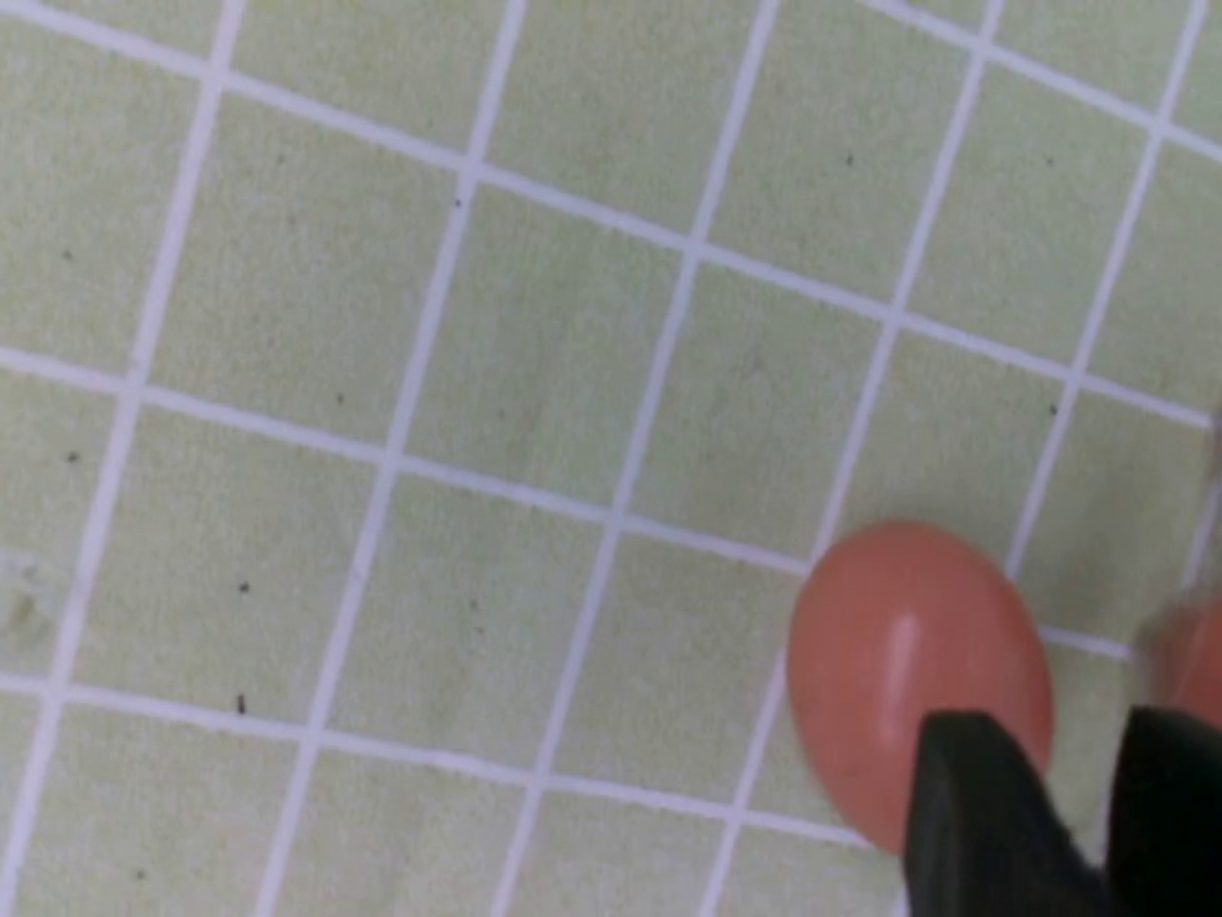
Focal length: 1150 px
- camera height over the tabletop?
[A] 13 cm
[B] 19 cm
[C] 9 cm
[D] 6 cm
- [B]
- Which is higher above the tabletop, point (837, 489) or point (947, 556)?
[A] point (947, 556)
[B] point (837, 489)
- [A]
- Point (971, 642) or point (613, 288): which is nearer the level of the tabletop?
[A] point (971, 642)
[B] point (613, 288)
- [B]
